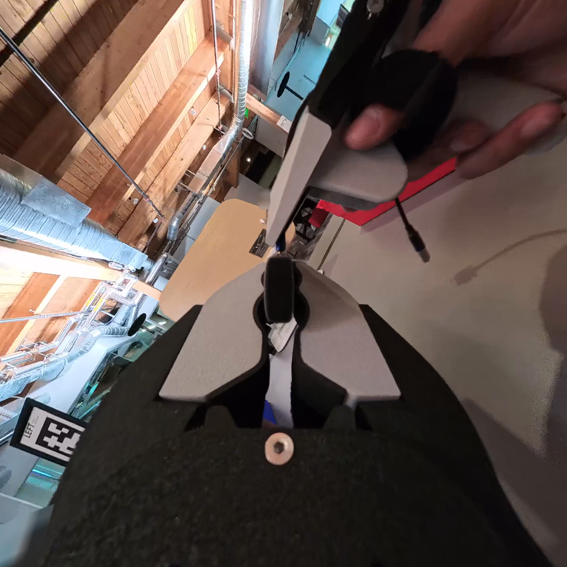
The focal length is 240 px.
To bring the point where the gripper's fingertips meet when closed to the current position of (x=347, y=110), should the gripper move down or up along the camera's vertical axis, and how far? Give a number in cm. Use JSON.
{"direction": "up", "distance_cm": 6.7}

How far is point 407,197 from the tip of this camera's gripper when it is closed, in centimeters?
32.6

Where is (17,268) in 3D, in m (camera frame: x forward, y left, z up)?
(2.489, 2.786, 0.159)

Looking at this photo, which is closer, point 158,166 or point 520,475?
point 520,475

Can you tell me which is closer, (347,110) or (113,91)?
(347,110)

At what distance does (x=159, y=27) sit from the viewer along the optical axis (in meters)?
2.804

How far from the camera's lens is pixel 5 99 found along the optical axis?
2.162m

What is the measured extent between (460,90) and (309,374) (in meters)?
0.145

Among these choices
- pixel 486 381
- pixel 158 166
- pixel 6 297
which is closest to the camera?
pixel 486 381

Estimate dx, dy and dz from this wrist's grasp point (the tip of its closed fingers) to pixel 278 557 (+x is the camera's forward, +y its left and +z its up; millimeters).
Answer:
(-106, -1, -52)

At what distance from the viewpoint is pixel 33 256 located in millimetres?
2581

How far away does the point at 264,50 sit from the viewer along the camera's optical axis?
436.8cm

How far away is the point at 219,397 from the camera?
6.3 cm

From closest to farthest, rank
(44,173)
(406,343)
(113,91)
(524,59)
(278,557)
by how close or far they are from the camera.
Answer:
(278,557)
(406,343)
(524,59)
(44,173)
(113,91)

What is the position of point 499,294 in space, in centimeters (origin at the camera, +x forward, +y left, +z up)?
(17.0, -15.4, -0.8)

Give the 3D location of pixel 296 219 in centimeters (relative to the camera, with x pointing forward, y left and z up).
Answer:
(489.8, -27.7, 132.3)

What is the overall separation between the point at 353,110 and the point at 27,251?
3.625 m

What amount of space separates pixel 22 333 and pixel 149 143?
3437 millimetres

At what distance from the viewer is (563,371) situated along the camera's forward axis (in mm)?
120

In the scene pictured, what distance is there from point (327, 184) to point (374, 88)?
4.1cm

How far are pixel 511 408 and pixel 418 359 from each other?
112mm

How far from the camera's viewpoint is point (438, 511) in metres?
0.041

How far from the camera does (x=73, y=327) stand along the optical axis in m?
4.574

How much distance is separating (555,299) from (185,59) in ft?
18.783

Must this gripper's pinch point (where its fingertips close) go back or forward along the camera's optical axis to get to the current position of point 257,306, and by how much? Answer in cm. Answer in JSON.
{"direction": "back", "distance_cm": 4.9}

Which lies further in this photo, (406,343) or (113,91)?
(113,91)

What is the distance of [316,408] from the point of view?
7.3 cm
